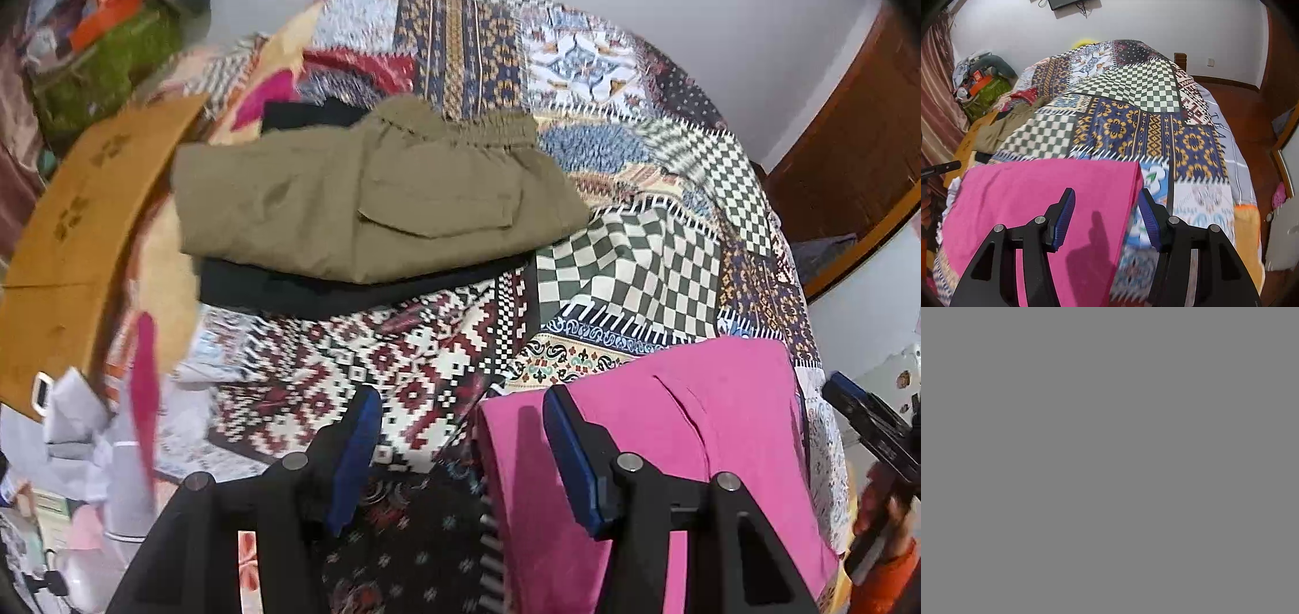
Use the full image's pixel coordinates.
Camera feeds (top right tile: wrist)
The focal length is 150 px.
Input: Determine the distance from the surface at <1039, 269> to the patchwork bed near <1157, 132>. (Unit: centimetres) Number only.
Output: 27.3
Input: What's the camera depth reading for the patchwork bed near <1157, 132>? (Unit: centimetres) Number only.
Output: 26.6
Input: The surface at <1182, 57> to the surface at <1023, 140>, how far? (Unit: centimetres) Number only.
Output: 81.0
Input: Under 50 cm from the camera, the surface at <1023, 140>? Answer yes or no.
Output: Yes.
